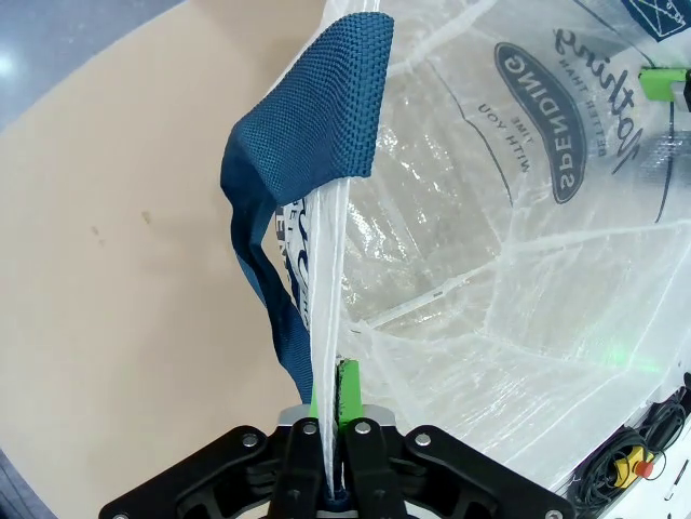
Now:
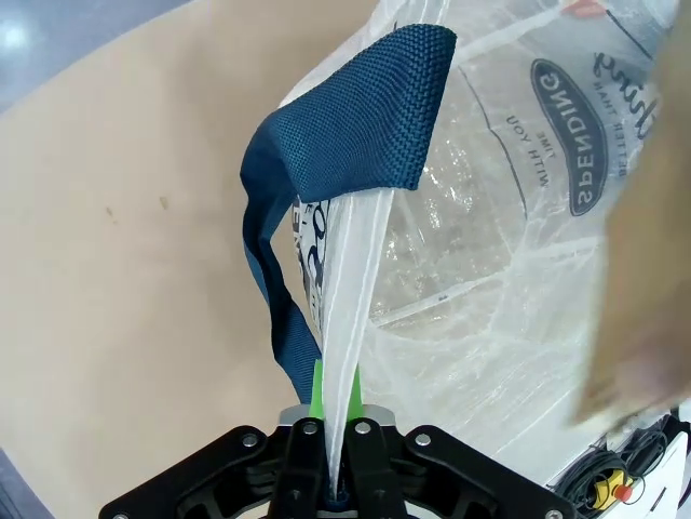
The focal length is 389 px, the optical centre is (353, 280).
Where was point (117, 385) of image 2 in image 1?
[131, 398]
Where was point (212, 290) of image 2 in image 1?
[215, 299]
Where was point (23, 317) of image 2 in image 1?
[35, 340]
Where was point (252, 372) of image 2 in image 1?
[261, 376]
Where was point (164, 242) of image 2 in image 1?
[165, 257]
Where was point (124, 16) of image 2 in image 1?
[105, 39]
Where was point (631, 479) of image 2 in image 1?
[651, 454]
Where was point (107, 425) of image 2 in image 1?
[125, 438]
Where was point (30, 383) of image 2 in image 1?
[48, 403]
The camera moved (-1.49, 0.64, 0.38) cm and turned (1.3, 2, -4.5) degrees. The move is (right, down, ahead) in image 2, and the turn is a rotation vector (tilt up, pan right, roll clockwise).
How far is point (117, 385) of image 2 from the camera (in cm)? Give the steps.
Match in image 1: (131, 398)
Lens distortion: too large to triangulate
Estimated depth ≈ 36.1 cm
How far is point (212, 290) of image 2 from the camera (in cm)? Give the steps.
Match in image 1: (215, 299)
Lens distortion: small
Corrected for the turn = (215, 299) rotated by (-1.3, -2, 4.5) degrees = (198, 297)
Disparity in x = 198 − 212 = -14 px
Pixels from centre = 198 − 353 = -155 px
Depth = (focal length × move right − pixels from centre × move ahead) / disparity = (389 × (-1.49) − (-155) × 0.38) / (-14) = (-579.61 − (-58.9)) / (-14) = -520.71 / (-14) = 37.2 cm
